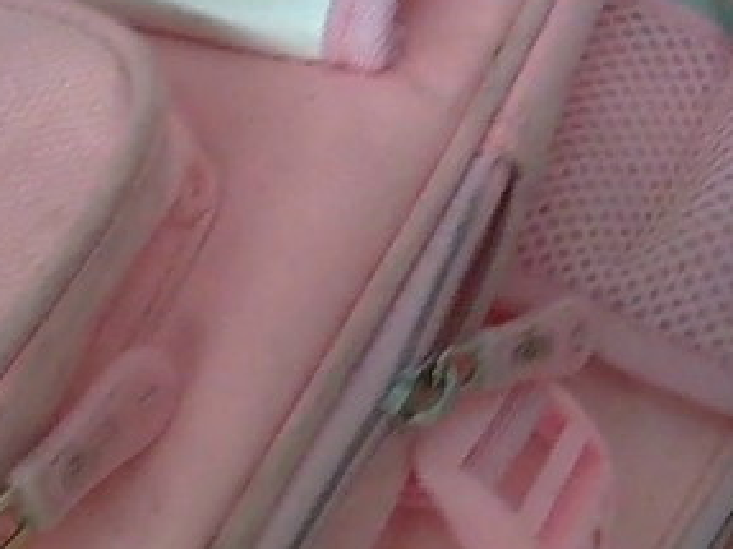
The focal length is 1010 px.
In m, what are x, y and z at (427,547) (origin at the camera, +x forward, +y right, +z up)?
(0.169, 0.010, -0.045)

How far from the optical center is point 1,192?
6.06 inches

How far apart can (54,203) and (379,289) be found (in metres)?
0.052

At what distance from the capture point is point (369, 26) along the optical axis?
0.167m

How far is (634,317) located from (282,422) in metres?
0.067

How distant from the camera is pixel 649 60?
19.5 centimetres

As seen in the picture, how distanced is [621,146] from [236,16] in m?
0.074

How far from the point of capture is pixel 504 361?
0.164 metres

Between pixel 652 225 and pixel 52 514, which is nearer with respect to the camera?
pixel 52 514

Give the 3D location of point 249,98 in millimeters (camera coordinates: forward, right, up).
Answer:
(172, -20, 30)

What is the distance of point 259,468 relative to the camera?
5.75 inches

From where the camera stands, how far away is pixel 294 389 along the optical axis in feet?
0.492

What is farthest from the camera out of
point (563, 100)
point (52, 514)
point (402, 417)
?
point (563, 100)

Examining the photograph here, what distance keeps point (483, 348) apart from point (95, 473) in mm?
63

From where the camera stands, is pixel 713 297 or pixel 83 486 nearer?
pixel 83 486

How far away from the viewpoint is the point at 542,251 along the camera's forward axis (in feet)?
0.590

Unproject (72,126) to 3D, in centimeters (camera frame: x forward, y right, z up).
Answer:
(15.6, -4.7, 2.4)

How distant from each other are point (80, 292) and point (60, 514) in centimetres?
3.2

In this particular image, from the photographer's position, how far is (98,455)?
140mm

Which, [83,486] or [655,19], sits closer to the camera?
[83,486]

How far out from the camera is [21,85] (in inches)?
6.42

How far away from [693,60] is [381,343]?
8.9cm

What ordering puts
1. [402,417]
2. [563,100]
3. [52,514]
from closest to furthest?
1. [52,514]
2. [402,417]
3. [563,100]
